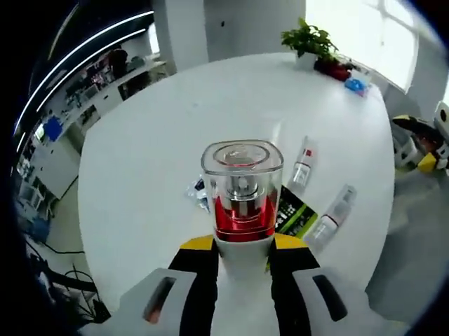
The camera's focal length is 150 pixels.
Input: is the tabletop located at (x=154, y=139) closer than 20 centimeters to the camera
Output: No.
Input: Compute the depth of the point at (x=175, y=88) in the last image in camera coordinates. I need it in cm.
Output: 55.7
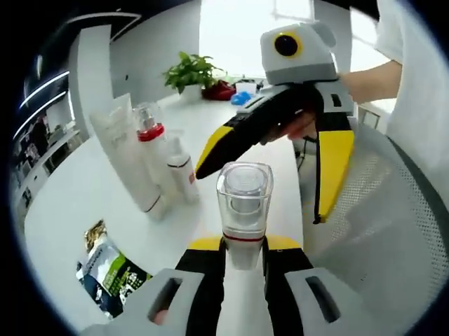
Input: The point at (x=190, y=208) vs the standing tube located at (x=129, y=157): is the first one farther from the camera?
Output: Yes.
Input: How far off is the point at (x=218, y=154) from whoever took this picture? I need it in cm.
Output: 12.4
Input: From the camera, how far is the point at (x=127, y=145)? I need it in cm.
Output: 13.2
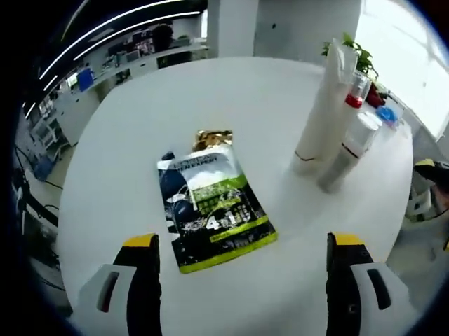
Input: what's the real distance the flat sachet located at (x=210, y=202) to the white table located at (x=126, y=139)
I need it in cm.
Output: 24.4
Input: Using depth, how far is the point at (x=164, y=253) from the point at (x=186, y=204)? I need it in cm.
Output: 6.8
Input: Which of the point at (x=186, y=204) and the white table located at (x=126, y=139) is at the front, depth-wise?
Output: point at (x=186, y=204)
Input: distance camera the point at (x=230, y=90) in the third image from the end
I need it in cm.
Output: 47.5
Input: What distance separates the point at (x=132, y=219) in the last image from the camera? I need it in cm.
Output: 15.4
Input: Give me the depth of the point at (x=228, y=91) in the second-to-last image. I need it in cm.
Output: 84.6
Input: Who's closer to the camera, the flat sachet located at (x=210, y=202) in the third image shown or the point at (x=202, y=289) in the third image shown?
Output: point at (x=202, y=289) in the third image shown
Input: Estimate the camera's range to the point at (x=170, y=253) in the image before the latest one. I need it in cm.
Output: 16.4
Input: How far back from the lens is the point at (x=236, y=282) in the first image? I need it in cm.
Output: 15.6
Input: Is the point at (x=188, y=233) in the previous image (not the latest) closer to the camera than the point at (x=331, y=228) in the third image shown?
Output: No.
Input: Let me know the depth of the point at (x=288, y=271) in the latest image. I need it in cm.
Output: 13.1
